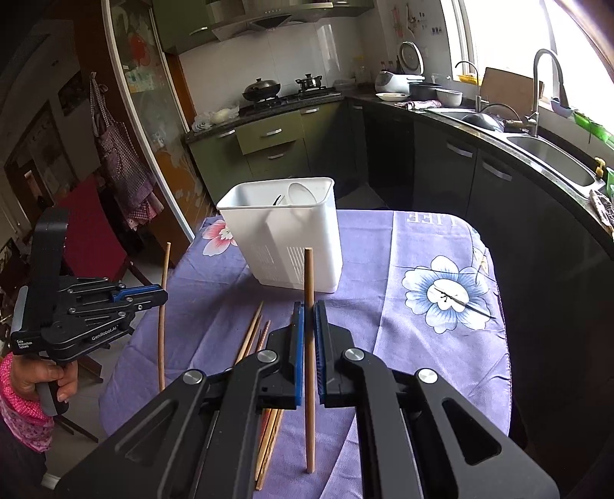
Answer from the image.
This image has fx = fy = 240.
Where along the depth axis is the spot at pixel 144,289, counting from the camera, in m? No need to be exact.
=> 0.20 meters
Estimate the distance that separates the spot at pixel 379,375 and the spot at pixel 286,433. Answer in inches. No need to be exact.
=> 9 inches
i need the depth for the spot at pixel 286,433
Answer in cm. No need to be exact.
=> 21 centimeters
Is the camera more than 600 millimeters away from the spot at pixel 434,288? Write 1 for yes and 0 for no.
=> 0
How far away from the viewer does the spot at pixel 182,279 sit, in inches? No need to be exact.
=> 17 inches
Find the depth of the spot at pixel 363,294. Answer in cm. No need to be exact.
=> 33 centimeters
